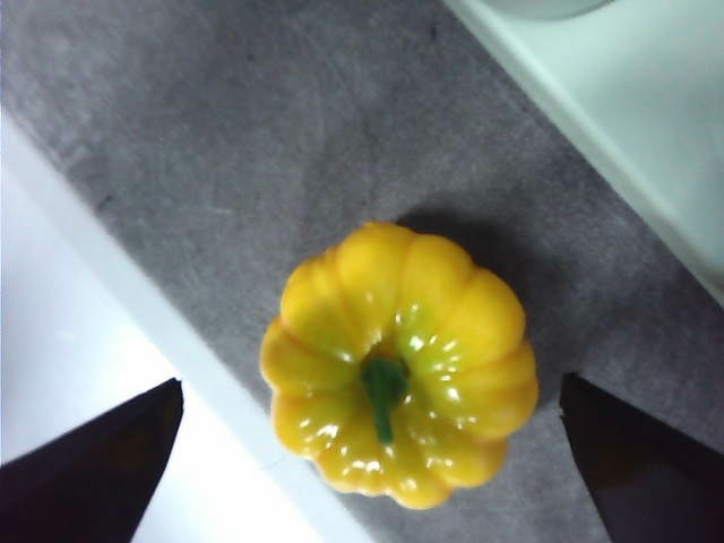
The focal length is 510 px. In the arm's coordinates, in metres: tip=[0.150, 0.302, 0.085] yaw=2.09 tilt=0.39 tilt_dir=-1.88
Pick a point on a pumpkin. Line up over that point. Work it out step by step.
Pumpkin: at (396, 362)
Where the gripper would land: (382, 383)
Error right in the picture ≈ 0.002 m
Error up in the picture ≈ 0.004 m
Picture right, in the arm's axes = (cos(yaw), sin(yaw)) = (cos(2.09), sin(2.09)) = (-0.496, 0.868)
Picture up, in the arm's axes = (-sin(yaw), cos(yaw)) = (-0.868, -0.496)
Move = error right · picture right + error up · picture up = 0.002 · (-0.496, 0.868) + 0.004 · (-0.868, -0.496) = (-0.004, 0.000) m
New position = tip + move = (0.150, 0.302) + (-0.004, 0.000) = (0.146, 0.302) m
Length of the move = √((-0.004)² + 0.000²) = 0.004 m
Lined up already (within 0.02 m)? 0.004 < 0.02, so yes
